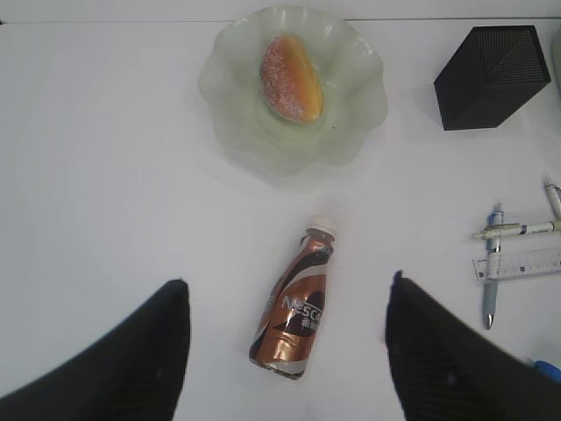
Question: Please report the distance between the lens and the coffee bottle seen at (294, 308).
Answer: The coffee bottle seen at (294, 308) sits about 16.5in away.

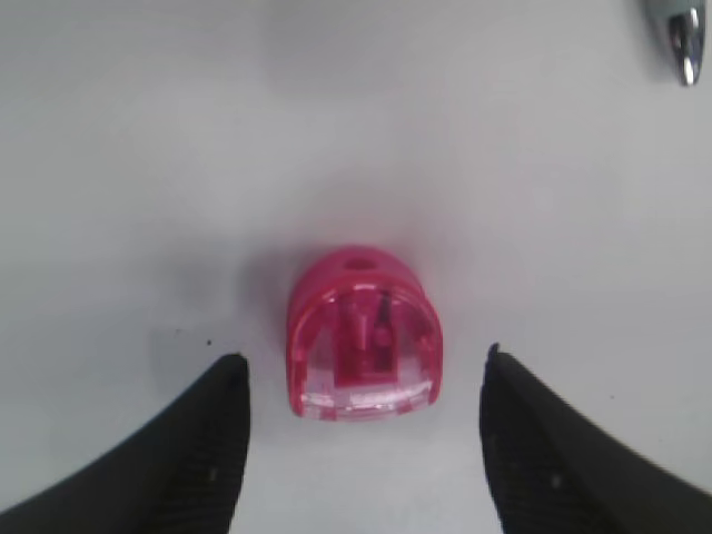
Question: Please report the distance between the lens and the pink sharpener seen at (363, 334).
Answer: The pink sharpener seen at (363, 334) sits about 4.7in away.

